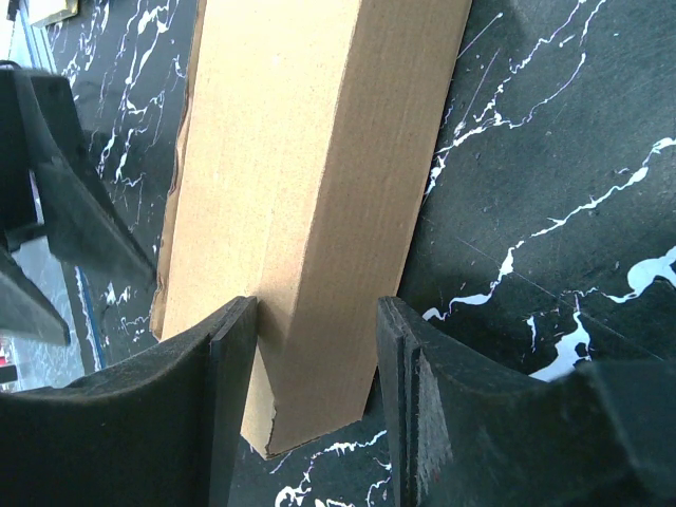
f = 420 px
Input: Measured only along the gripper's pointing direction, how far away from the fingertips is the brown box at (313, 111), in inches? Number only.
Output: 1.3
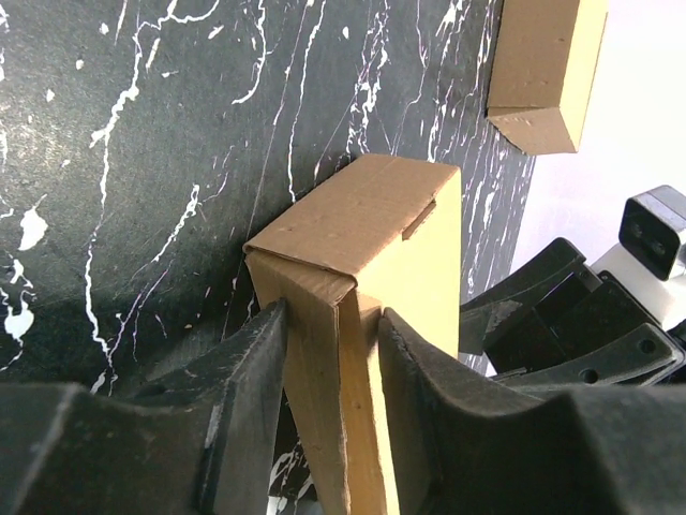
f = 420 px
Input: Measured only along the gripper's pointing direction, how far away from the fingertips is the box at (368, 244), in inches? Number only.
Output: 0.5
